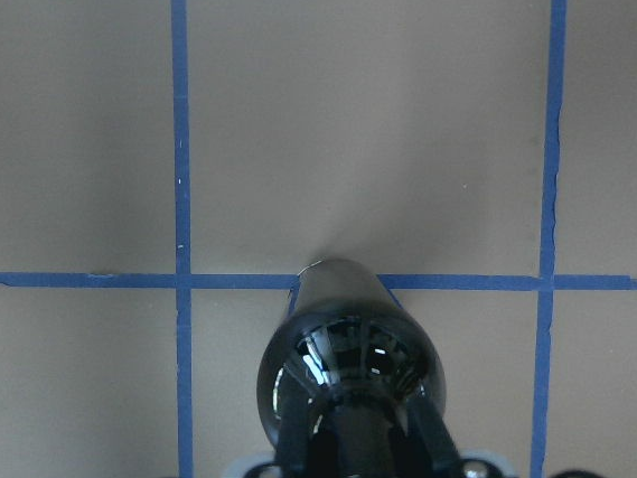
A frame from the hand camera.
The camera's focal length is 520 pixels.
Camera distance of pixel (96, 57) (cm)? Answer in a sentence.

The distance between the lens and pixel (96, 57) is 34.0 centimetres.

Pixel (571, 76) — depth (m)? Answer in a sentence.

Pixel (571, 76) is at a depth of 0.329 metres.

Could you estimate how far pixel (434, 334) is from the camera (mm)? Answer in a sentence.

The distance from the camera to pixel (434, 334) is 349 millimetres.

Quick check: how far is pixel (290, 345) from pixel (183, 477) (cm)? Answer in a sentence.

Between pixel (290, 345) and pixel (183, 477), the distance is 22.6 centimetres.

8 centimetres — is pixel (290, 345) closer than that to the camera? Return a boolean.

false

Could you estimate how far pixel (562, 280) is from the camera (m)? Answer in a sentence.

Pixel (562, 280) lies at roughly 0.342 metres from the camera.

